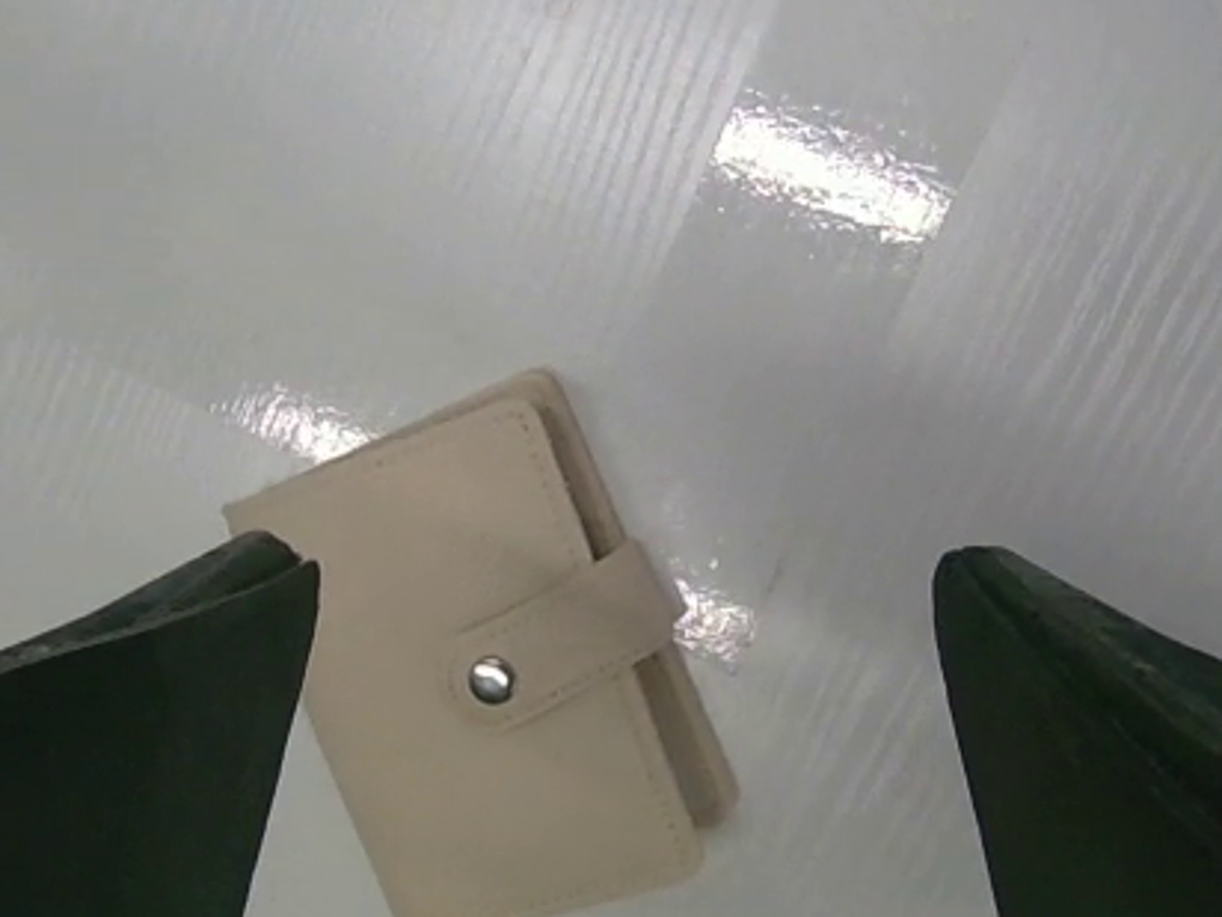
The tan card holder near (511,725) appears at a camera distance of 23.8 centimetres.
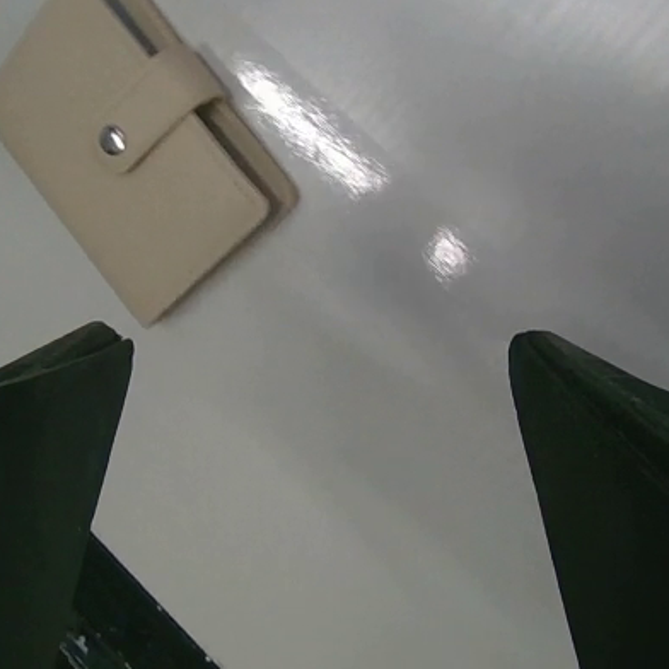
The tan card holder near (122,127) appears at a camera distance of 23.1 centimetres.
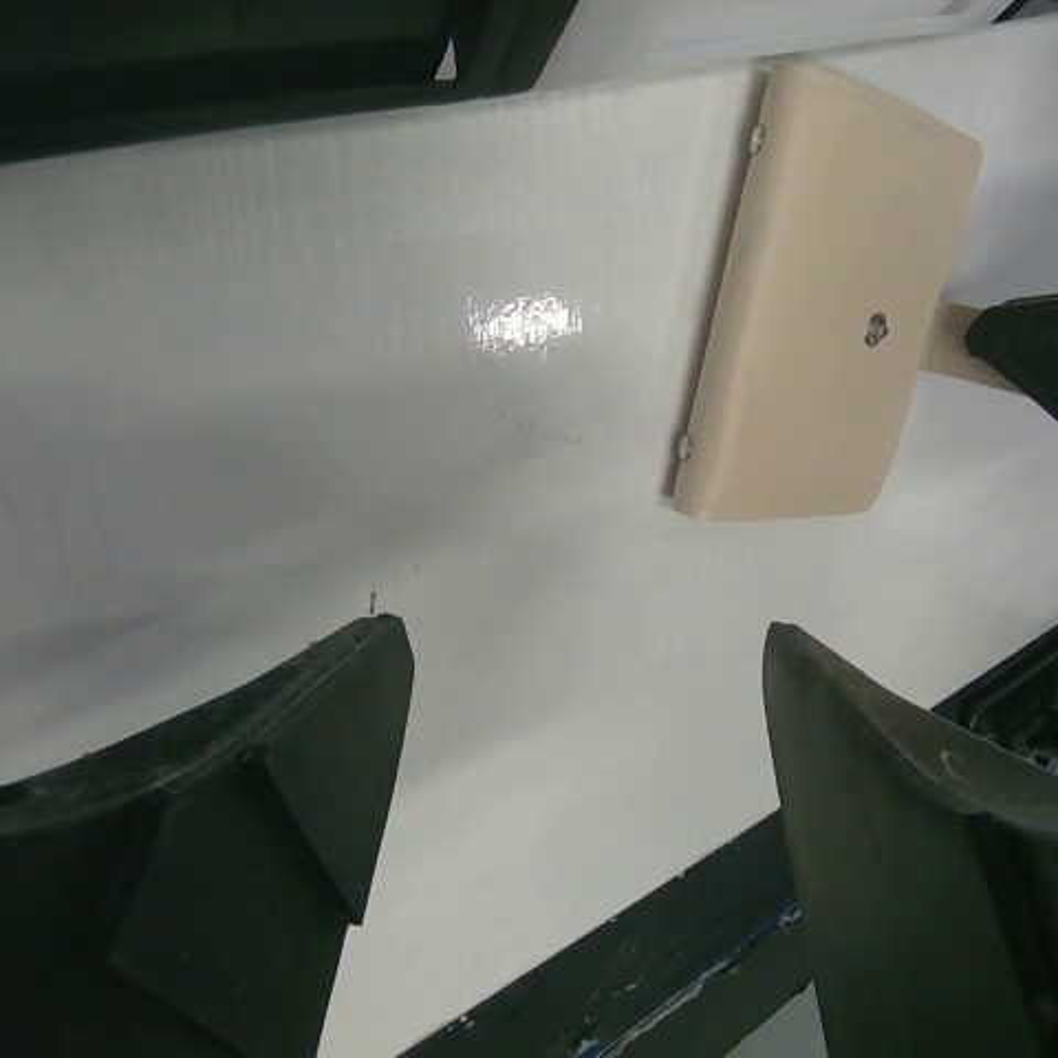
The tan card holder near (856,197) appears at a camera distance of 20.7 centimetres.
